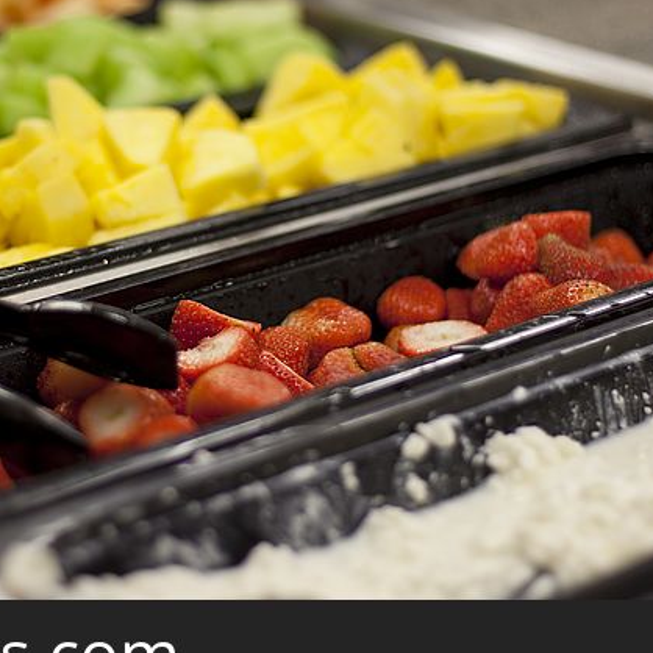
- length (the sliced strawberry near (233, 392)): 3.0 centimeters.
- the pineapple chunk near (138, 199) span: 3.3 centimeters.
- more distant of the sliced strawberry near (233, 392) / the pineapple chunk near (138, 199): The pineapple chunk.
